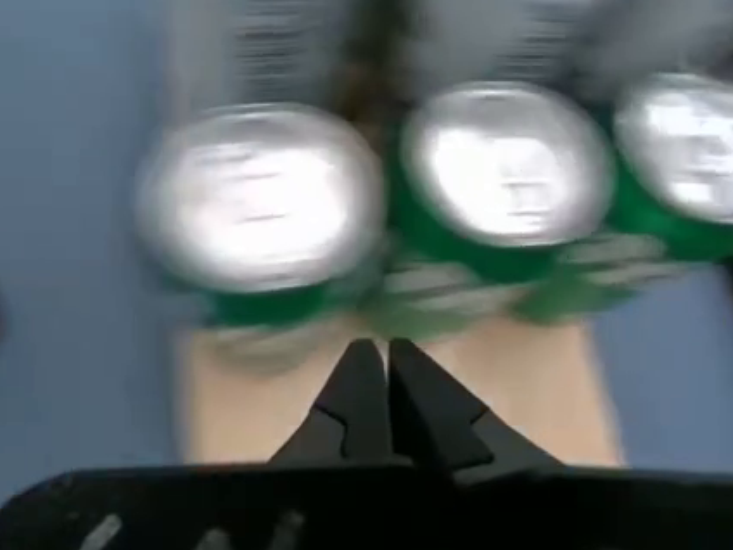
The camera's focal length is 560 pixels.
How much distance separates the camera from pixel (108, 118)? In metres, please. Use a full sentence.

The distance between the lens and pixel (108, 118) is 0.321 m.

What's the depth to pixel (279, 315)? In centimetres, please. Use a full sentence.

Pixel (279, 315) appears at a camera distance of 15.3 cm.

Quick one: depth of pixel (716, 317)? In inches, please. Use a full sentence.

Seen from the camera, pixel (716, 317) lies at a depth of 13.8 in.

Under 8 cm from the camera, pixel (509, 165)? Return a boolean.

false

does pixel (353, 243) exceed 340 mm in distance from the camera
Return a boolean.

false

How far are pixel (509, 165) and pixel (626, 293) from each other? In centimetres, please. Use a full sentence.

In the real scene, pixel (509, 165) and pixel (626, 293) are separated by 9.1 cm, point to point.

